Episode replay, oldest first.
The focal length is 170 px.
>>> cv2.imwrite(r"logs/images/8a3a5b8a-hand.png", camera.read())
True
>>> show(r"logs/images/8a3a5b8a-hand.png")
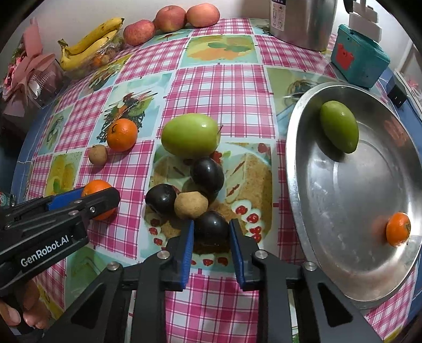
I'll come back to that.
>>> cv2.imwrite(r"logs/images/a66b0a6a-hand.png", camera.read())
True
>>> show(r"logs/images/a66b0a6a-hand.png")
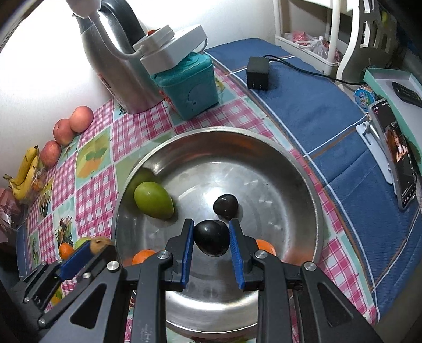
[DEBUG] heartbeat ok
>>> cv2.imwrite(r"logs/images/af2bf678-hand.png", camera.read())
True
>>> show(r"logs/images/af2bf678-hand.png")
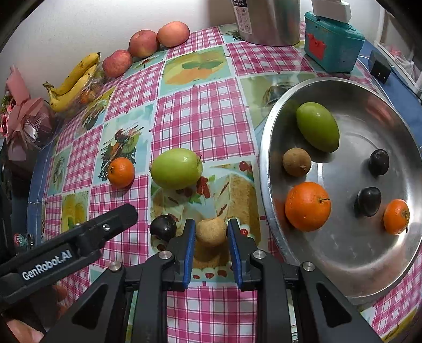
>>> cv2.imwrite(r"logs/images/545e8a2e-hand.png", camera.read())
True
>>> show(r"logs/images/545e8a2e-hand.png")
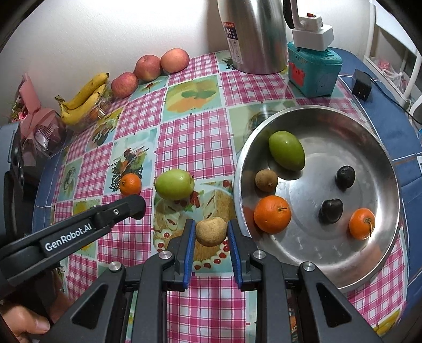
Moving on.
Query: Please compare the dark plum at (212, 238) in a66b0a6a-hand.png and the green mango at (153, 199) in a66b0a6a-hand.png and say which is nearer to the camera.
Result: dark plum
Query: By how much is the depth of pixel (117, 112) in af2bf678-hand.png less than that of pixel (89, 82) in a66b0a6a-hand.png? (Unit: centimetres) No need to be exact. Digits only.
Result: 5
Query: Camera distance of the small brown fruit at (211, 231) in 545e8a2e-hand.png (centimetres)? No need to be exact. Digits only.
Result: 12
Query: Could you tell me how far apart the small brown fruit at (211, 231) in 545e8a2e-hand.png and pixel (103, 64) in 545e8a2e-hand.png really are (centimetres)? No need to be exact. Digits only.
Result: 56
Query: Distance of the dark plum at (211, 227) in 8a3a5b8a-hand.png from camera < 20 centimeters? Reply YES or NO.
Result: YES.
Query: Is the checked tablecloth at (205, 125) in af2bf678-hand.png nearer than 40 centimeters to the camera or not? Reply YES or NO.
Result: YES.
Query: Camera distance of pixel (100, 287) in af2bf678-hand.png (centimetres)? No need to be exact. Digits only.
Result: 5
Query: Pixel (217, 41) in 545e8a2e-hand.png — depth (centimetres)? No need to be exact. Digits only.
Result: 35
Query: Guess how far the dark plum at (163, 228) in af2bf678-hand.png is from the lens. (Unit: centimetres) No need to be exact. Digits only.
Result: 14
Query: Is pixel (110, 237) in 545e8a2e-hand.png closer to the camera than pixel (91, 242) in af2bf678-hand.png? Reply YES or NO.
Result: NO.
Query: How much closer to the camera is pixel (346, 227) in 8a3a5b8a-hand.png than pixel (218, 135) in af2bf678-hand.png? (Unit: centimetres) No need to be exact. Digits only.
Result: 7
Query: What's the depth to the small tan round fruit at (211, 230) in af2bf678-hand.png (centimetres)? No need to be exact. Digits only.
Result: 12
